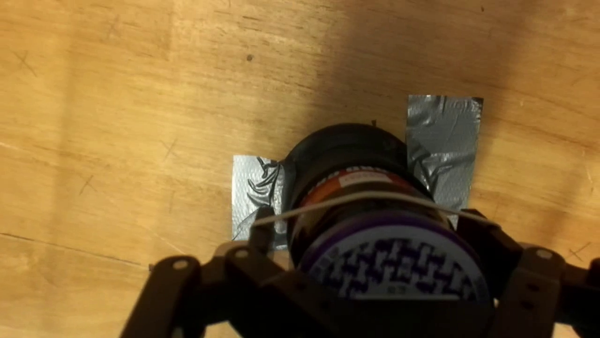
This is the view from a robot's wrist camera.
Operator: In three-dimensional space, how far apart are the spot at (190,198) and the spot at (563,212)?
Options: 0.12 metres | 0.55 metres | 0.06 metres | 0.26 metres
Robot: 0.26 metres
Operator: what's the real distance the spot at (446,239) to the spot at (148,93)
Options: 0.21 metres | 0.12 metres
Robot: 0.21 metres
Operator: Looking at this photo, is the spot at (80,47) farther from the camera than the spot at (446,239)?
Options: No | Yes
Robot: Yes
